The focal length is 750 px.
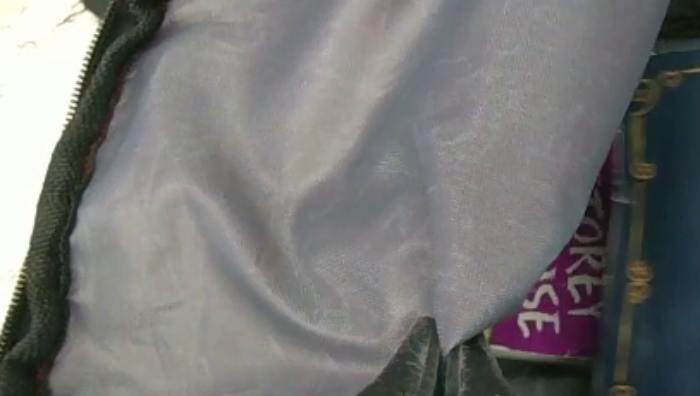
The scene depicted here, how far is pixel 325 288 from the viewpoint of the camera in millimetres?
162

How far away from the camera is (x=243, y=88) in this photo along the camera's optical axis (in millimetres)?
194

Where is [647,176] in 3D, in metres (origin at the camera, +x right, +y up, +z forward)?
(0.093, 0.007, 0.223)

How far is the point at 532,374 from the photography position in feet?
0.844

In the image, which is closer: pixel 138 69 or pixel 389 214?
pixel 389 214

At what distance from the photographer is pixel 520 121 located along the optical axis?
0.498 feet

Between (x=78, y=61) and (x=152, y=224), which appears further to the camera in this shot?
(x=78, y=61)

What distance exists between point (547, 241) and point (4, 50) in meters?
0.468

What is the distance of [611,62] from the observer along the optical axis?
0.520ft

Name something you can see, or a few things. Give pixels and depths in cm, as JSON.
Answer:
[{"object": "purple book", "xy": [573, 284], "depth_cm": 25.2}]

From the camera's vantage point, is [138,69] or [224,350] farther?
[138,69]

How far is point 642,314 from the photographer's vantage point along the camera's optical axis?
219mm

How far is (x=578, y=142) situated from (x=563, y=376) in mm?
129

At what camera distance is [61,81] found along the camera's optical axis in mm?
492

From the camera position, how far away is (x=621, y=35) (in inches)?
6.35

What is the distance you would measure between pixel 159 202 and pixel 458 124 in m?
0.079

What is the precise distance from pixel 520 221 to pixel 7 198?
1.376ft

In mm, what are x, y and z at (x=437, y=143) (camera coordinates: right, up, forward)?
(19, 11, 158)
